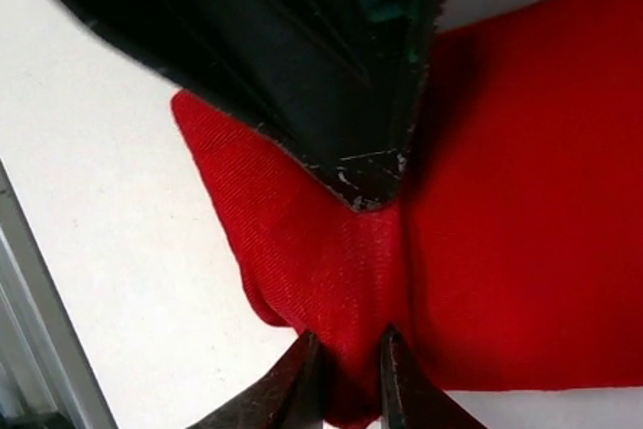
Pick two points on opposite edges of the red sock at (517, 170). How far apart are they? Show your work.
Actual size ≈ 8.4 cm
Edges: (498, 17), (545, 387)
Size in the image = √((545 − 498)² + (387 − 17)²) = 373 px
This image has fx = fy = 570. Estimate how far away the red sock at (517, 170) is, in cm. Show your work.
Distance = focal length × actual size / size in the image = 570 × 8.4 / 373 = 12.8 cm
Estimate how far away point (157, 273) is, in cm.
19.8
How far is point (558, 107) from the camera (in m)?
0.118
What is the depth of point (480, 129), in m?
0.126
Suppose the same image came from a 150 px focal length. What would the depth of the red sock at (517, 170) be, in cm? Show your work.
Distance = focal length × actual size / size in the image = 150 × 8.4 / 373 = 3.4 cm
